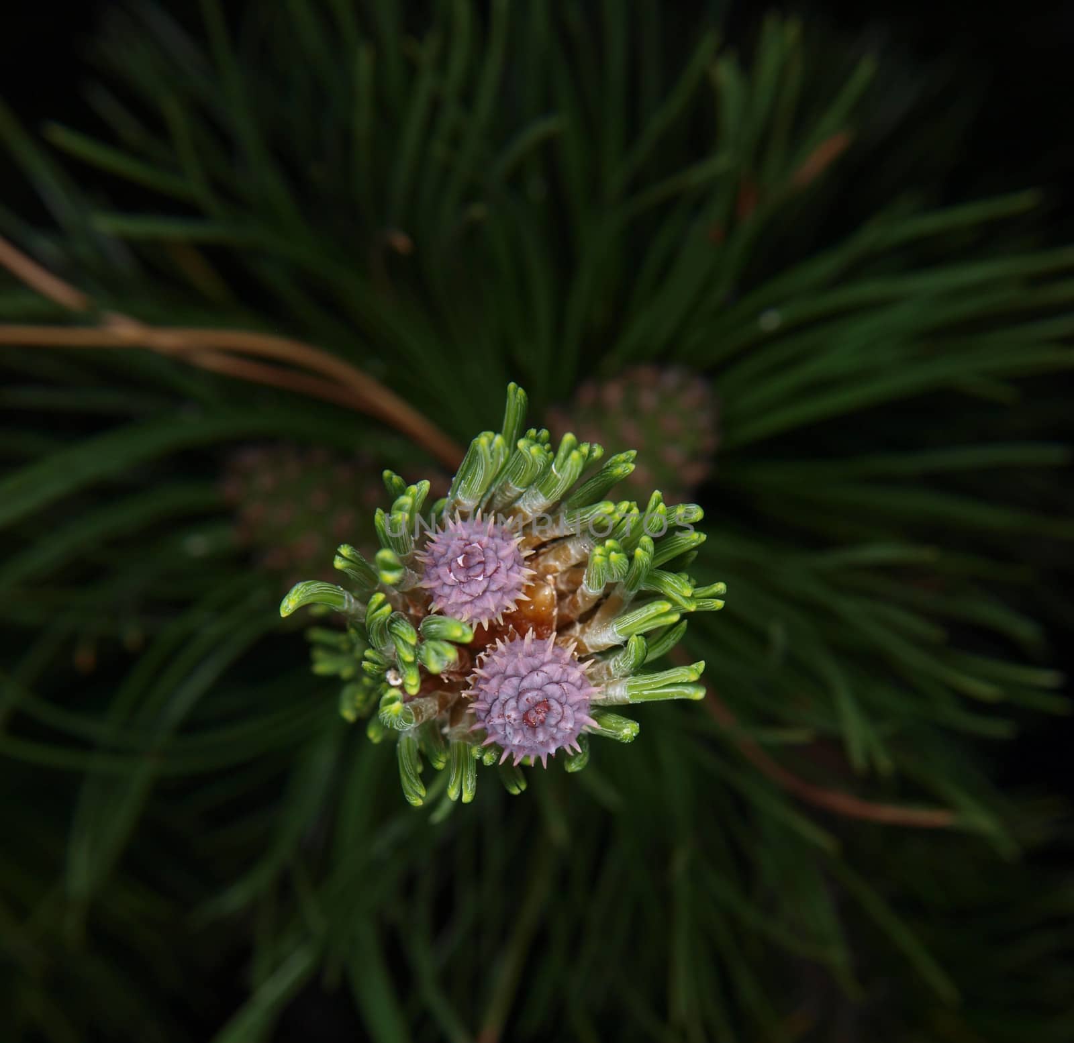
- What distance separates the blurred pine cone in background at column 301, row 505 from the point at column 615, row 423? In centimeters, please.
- roughly 3.1 cm
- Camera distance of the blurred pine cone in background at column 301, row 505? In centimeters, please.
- roughly 15.0 cm
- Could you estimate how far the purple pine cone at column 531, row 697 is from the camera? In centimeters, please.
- roughly 8.9 cm
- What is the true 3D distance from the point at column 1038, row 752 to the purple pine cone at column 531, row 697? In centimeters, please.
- roughly 12.9 cm
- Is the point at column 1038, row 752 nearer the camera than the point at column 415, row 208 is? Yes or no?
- no
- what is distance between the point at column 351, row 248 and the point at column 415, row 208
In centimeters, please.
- roughly 1.3 cm
